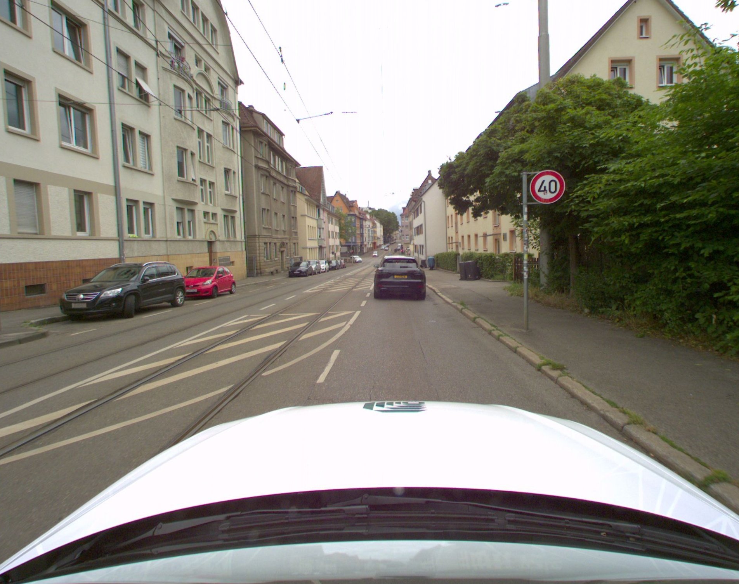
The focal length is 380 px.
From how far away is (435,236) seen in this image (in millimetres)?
49278

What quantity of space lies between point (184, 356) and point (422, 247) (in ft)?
160

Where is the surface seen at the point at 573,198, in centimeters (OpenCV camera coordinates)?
(362, -164, 637)

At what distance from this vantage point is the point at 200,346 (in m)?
7.35

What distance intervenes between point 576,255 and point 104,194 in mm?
17731

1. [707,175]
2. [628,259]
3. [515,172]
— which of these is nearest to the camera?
[707,175]

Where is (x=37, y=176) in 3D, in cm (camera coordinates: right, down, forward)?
(-1107, -386, 1290)

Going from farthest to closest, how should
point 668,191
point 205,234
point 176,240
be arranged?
1. point 205,234
2. point 176,240
3. point 668,191

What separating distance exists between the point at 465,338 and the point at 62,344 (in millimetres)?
8061

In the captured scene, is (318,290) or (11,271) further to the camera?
(318,290)

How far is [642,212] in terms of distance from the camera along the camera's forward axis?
5.29 metres

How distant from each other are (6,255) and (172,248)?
28.7ft

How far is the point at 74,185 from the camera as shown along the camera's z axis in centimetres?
1436

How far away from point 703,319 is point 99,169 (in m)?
19.6

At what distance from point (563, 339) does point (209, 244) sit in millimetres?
24140

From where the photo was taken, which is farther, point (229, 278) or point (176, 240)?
point (176, 240)

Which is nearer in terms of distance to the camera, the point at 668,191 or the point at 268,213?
the point at 668,191

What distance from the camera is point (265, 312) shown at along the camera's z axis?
37.2ft

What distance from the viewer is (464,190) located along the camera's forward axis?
36.4 ft

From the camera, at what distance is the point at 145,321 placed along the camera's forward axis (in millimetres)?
10656

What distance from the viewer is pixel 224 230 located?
2764 cm

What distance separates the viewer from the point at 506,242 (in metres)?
24.1

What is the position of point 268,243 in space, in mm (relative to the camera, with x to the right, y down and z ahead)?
(-9695, -4710, 36762)
